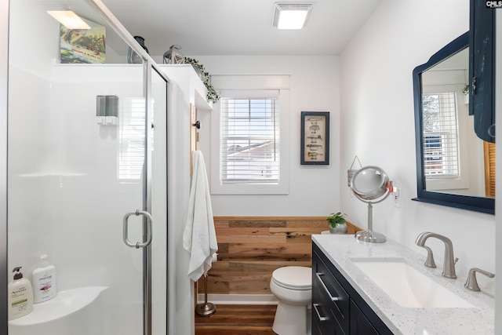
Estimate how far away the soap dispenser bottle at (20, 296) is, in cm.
127.9
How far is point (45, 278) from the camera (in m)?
1.438
